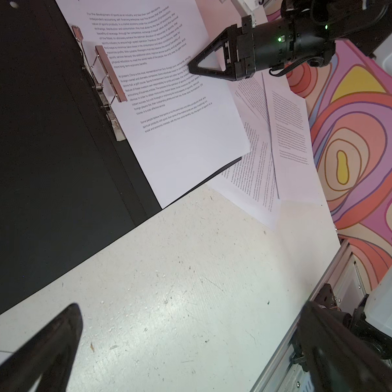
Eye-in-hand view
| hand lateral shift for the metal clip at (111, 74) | 10.2 cm left. |
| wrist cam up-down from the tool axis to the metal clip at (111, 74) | 8.9 cm up. |
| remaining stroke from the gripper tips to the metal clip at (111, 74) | 27.6 cm. |
